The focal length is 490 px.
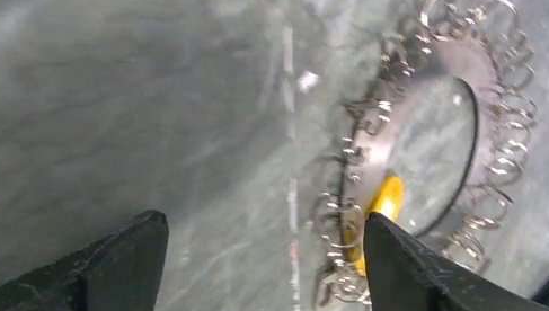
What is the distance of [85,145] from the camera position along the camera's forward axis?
5.18 inches

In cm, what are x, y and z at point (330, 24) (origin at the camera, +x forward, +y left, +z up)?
(17.9, -2.1, 4.8)

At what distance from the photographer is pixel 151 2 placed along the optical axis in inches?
5.23

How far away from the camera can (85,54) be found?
4.92 inches

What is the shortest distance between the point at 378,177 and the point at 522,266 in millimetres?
253

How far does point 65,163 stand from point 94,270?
0.149 ft

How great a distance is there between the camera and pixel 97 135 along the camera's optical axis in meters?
0.133

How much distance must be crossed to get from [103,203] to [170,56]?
0.046 meters

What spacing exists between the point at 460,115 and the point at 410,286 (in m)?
0.191

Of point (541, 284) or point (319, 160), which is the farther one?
point (541, 284)

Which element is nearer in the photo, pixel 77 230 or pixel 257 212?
pixel 77 230

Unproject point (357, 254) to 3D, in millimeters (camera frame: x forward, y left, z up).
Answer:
(219, -38, -44)

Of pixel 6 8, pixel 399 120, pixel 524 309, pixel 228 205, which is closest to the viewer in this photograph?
pixel 524 309

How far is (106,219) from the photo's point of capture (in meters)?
0.142

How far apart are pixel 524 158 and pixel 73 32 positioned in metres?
0.311

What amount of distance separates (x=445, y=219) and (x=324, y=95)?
0.451ft

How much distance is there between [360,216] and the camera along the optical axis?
0.712 feet

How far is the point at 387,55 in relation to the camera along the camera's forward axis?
0.205m

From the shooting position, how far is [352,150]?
20.5cm

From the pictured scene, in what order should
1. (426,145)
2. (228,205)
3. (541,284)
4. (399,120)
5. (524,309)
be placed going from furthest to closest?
1. (541,284)
2. (426,145)
3. (399,120)
4. (228,205)
5. (524,309)

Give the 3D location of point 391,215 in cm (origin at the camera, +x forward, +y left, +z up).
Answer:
(23.3, -5.7, -2.9)

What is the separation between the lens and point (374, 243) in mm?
124

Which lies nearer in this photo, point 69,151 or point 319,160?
point 69,151
